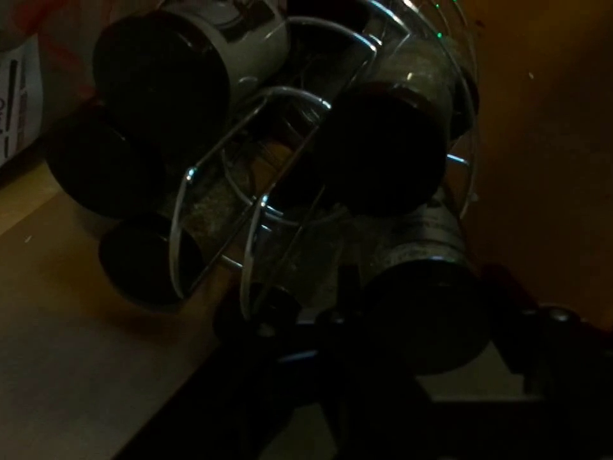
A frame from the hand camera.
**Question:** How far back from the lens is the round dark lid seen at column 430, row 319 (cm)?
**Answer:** 14.8 cm

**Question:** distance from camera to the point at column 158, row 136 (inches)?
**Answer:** 6.9 in

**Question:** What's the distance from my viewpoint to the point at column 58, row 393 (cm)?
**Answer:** 22.5 cm

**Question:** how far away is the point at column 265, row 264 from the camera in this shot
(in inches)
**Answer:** 9.1 in

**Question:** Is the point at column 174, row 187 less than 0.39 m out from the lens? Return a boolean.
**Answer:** true

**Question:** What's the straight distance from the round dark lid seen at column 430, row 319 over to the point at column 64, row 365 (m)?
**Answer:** 0.181 m

